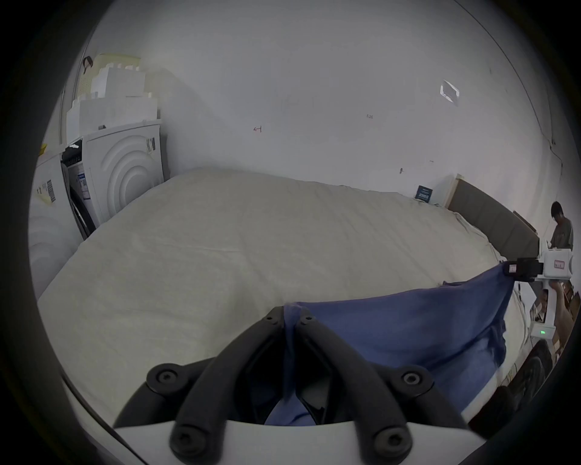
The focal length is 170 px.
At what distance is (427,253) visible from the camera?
48.0 centimetres

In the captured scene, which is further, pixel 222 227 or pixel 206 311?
pixel 222 227

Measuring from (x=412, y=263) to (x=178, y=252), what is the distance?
0.63 metres

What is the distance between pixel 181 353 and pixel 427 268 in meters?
0.64

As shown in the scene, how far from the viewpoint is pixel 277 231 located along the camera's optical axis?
0.47 meters

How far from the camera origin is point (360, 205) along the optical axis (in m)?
0.74

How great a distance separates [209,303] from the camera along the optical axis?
261 mm

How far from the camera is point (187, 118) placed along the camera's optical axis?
77.8cm

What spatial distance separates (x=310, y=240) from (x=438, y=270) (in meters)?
0.44

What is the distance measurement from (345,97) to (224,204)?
89.3cm

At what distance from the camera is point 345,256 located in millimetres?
417

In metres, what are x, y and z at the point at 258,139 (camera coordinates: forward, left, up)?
(0.897, 0.188, 0.549)

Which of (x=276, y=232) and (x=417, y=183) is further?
(x=417, y=183)

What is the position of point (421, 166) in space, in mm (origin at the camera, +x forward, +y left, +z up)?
(978, -973, 494)

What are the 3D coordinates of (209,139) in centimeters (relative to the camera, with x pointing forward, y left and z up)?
(87.4, 49.7, 57.1)

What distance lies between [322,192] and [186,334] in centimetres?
76.2

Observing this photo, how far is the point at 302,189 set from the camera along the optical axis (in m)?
0.79

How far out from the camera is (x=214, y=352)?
0.20 meters

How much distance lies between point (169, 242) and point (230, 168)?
2.487 feet

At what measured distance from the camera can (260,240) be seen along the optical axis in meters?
0.42

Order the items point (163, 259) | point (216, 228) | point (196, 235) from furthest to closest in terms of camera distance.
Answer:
point (216, 228), point (196, 235), point (163, 259)

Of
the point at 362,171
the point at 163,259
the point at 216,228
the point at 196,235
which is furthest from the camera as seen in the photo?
the point at 362,171

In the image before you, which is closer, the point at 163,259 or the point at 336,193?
the point at 163,259
